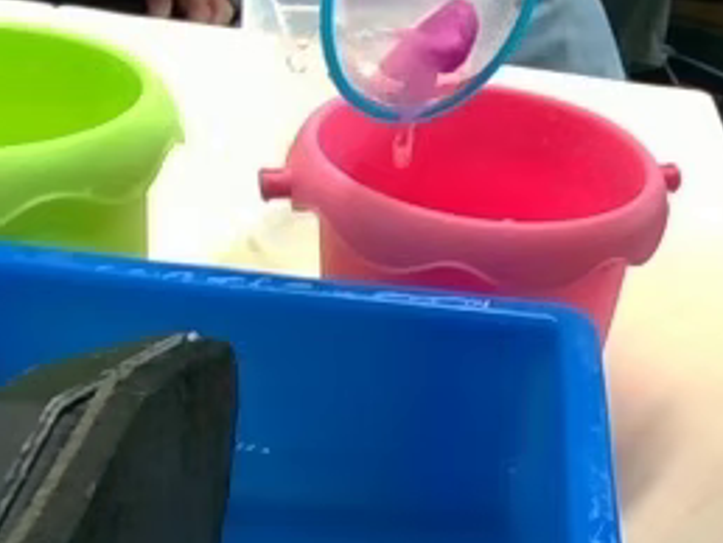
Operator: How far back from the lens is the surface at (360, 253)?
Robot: 30.6 cm
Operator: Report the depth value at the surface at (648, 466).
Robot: 34.8 cm
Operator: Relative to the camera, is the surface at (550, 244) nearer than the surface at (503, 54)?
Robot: yep
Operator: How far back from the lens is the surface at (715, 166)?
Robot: 54.8 cm
